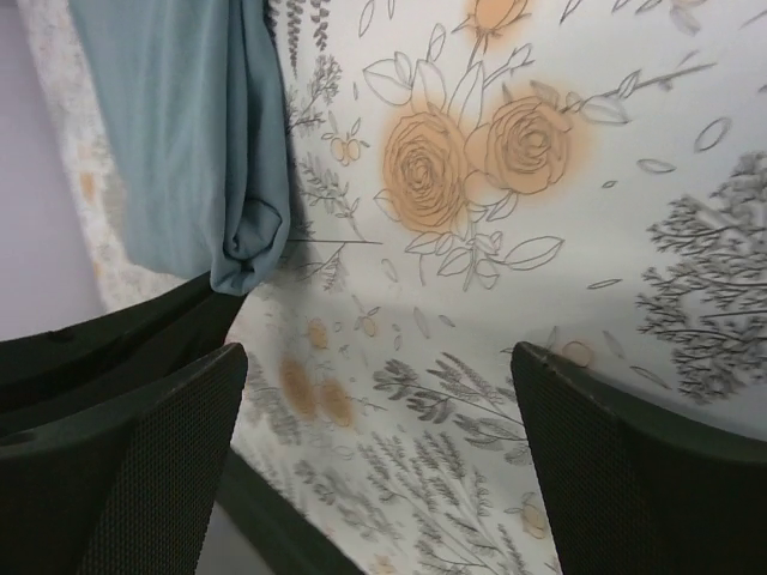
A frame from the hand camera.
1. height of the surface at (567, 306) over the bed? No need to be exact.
0 centimeters
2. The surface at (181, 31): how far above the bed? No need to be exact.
3 centimeters
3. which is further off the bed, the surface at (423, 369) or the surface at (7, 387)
the surface at (7, 387)
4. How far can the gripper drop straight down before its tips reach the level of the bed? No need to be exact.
3 centimeters
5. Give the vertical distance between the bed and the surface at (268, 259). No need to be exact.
2 centimeters
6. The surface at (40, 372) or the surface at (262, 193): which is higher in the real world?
the surface at (40, 372)
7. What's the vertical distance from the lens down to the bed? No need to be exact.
12 centimeters
